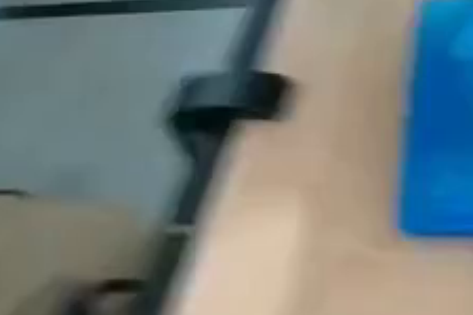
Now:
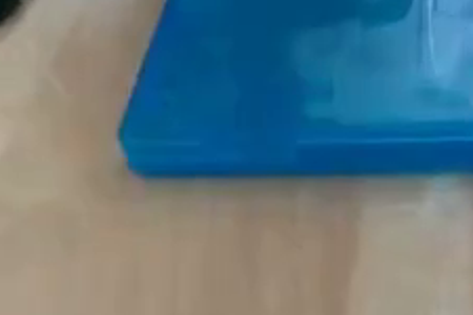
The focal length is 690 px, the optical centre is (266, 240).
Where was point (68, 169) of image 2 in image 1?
[357, 228]
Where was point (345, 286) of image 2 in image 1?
out of view
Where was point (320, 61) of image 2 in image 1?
out of view
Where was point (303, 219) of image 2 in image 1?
out of view
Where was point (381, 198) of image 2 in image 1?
out of view
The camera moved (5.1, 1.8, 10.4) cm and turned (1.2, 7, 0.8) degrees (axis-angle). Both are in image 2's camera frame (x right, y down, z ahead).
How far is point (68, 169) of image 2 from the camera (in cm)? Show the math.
Match in image 1: (357, 228)
Lens distortion: small
Without the rotation = (357, 228) rotated by (-1.2, -7, -0.8) degrees = (272, 242)
Shift in x = 272 − 68 = 204 px
Pixels from centre = 272 − 266 = 6 px
Depth = (focal length × move right − pixels from centre × move ahead) / shift = (690 × 5.1 − 6 × 10.4) / 204 = (3519 − 62.4) / 204 = 3456.6 / 204 = 16.9 cm
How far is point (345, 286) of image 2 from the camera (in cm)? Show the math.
Match in image 1: out of view, so can't triangulate
Depth ≈ 13.5 cm
